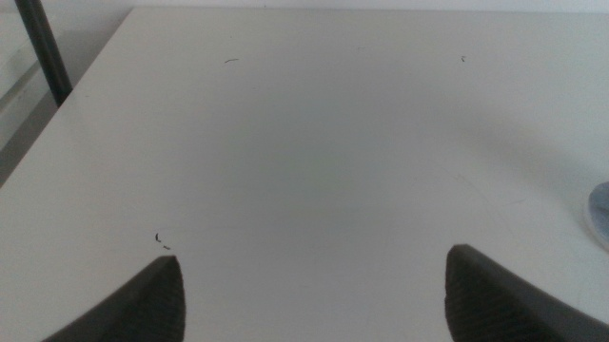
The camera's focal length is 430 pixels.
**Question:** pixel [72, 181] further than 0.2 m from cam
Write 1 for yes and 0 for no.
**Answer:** 1

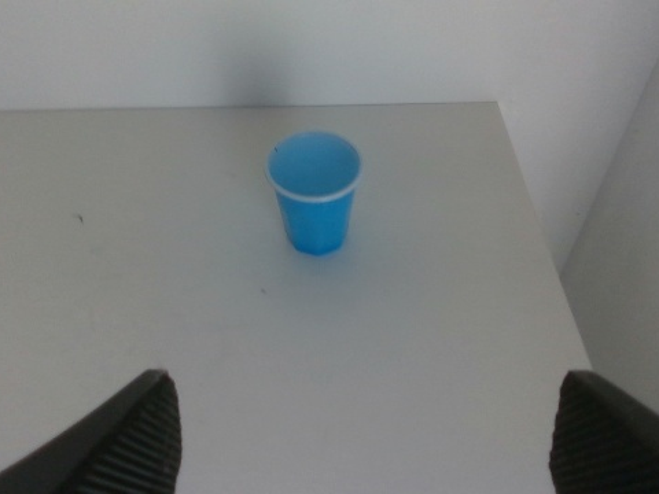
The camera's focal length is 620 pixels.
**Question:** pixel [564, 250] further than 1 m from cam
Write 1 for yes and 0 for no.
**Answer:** 0

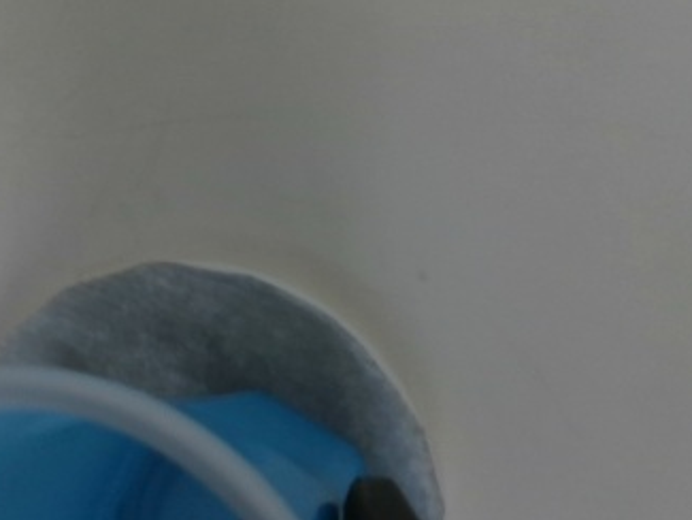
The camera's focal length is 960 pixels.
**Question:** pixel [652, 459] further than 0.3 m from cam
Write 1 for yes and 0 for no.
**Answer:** 0

